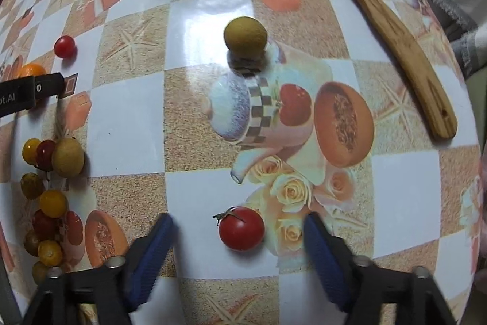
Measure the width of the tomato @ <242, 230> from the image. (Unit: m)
about 0.023 meters
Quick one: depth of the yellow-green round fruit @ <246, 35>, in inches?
about 4.4 inches
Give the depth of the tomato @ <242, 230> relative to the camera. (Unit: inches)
about 4.1 inches
